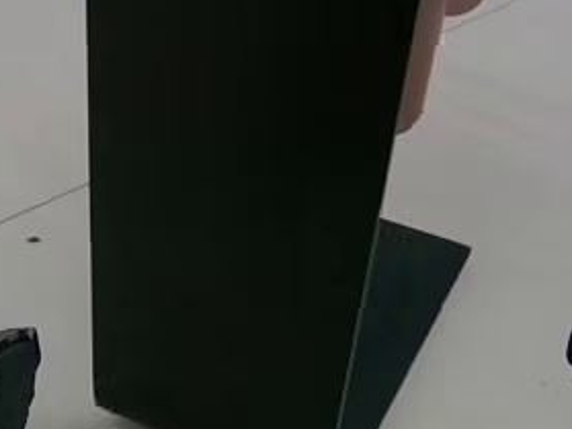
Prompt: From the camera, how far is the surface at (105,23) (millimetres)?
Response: Close to 133 mm.

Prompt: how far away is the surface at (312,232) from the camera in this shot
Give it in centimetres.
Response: About 13.3 cm.

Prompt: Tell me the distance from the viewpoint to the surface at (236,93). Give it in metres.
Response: 0.129 m from the camera.

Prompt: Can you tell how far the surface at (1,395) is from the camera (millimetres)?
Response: Approximately 87 mm.

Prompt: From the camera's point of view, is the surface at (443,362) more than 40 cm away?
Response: No.

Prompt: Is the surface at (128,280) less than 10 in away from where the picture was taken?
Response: Yes.

